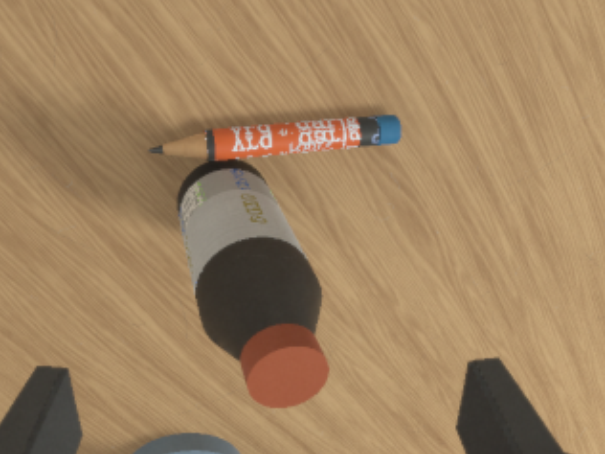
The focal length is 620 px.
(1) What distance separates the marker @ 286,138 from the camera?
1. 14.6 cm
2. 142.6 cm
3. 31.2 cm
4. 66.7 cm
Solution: 3.
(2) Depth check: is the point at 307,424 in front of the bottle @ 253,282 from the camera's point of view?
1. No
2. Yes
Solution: 1.
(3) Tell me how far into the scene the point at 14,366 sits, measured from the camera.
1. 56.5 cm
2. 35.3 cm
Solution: 2.
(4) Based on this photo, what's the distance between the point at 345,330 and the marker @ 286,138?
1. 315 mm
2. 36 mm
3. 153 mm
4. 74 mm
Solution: 3.
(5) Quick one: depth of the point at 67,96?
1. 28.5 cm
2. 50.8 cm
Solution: 1.
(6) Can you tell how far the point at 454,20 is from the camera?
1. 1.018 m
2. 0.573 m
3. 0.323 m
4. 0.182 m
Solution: 3.
